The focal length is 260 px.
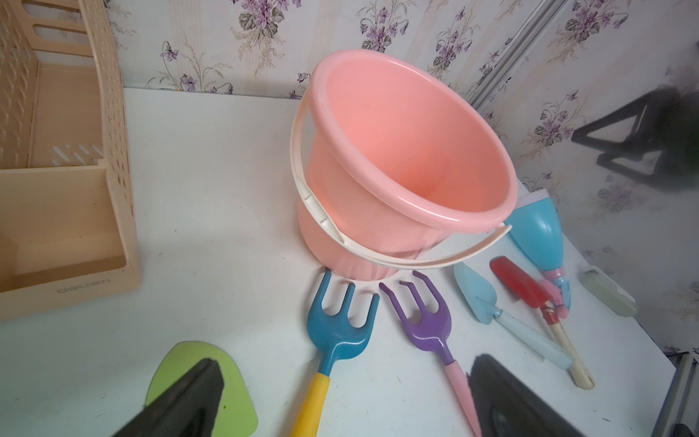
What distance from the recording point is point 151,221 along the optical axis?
28.4 centimetres

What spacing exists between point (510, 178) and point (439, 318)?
18.2cm

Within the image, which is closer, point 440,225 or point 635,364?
point 440,225

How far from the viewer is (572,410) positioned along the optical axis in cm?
36.7

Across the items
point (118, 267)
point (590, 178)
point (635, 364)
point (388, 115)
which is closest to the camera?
point (118, 267)

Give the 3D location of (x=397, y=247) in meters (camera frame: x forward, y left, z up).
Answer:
(0.245, -0.045, -0.025)

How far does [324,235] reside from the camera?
27.9cm

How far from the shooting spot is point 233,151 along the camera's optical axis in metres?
0.378

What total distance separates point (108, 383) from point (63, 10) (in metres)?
0.395

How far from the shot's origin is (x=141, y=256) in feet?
0.859

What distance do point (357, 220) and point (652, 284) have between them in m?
0.781

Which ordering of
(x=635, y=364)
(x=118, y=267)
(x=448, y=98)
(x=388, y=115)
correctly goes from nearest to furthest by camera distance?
(x=118, y=267) → (x=448, y=98) → (x=388, y=115) → (x=635, y=364)

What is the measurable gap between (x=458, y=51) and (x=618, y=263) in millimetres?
618

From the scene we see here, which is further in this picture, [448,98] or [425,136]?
[425,136]

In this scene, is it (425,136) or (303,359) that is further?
(425,136)

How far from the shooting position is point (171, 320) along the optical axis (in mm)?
243

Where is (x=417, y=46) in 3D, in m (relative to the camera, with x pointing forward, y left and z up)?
(0.583, -0.149, 0.357)

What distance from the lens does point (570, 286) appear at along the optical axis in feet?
1.720

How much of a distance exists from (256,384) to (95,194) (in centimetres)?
20.7

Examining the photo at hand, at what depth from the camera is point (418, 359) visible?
318 mm

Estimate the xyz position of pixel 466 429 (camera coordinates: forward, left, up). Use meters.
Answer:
(0.296, -0.132, -0.224)

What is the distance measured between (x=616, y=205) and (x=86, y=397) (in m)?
0.949

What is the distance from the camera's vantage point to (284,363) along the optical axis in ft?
0.855
